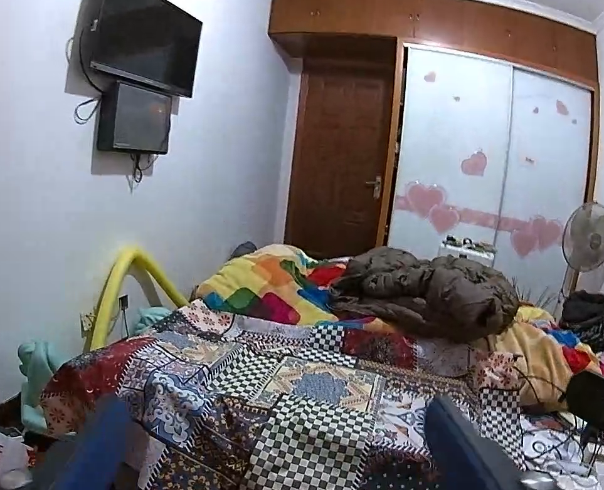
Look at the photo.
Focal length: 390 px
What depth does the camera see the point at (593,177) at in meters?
2.17m

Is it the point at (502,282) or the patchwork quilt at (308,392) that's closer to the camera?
the patchwork quilt at (308,392)

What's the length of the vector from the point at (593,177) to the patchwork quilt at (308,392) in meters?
2.67m

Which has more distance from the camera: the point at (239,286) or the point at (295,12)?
the point at (295,12)

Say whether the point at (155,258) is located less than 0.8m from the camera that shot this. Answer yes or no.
no

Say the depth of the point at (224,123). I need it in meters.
2.32m

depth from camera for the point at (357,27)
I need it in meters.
2.49m

